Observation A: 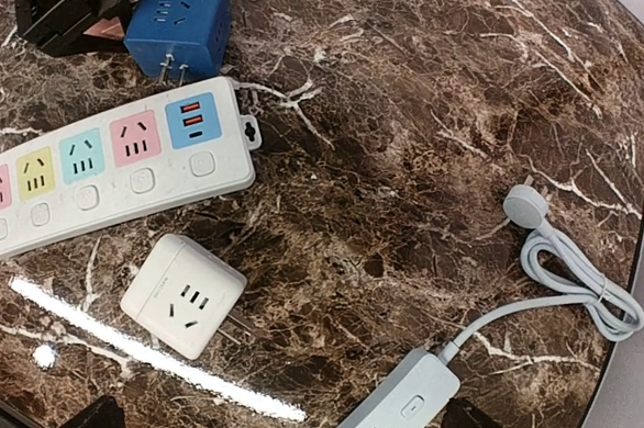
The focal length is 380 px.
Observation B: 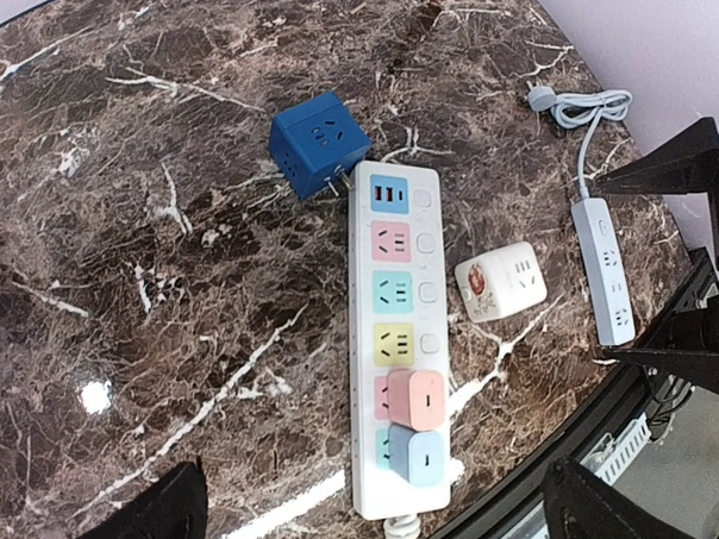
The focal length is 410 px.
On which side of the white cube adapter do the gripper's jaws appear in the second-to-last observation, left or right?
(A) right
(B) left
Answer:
(A) right
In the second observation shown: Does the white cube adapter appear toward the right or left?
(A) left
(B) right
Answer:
(B) right
